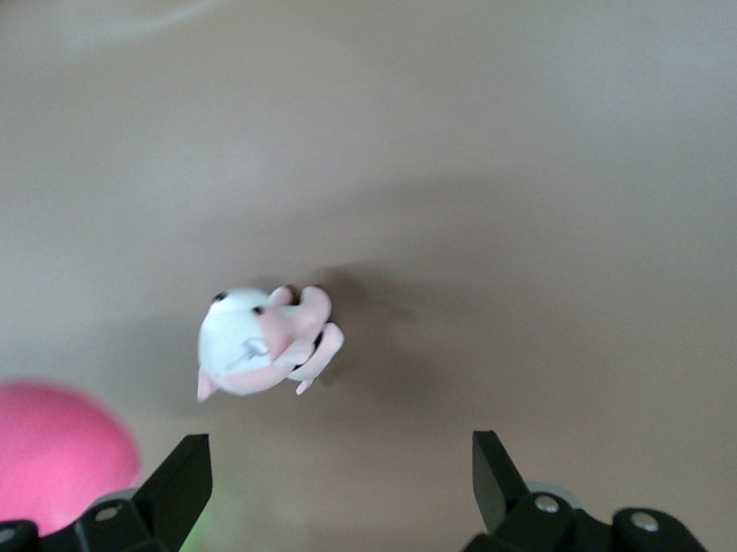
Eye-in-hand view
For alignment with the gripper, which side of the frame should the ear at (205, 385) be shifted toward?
right
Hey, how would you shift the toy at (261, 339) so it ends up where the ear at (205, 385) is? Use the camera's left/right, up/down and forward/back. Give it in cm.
left: 7.7 cm, down: 6.0 cm, forward: 5.0 cm
